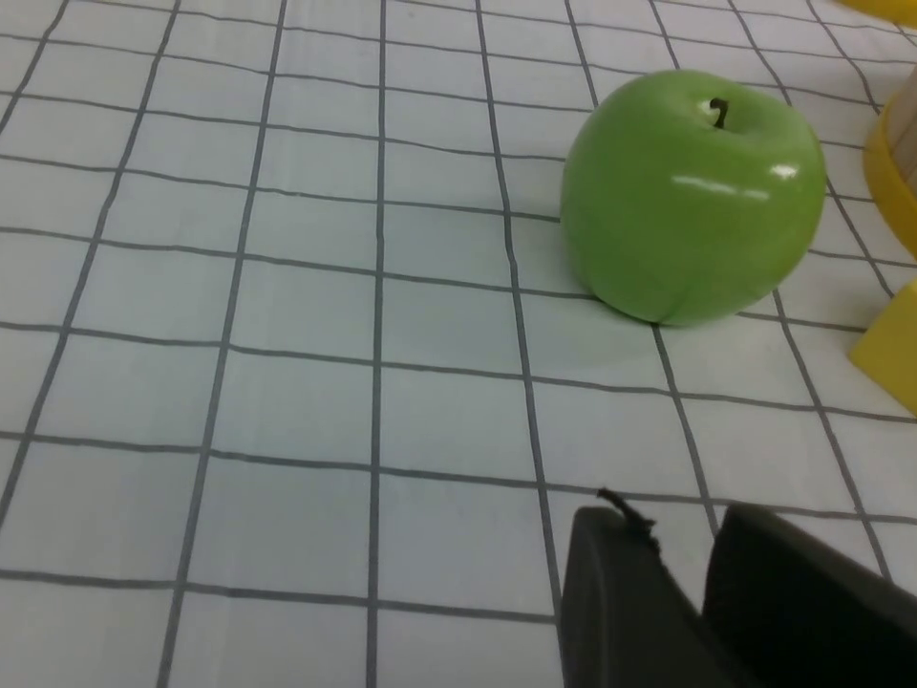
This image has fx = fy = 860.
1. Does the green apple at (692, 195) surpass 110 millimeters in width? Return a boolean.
false
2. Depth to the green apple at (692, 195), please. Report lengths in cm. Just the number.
25.1
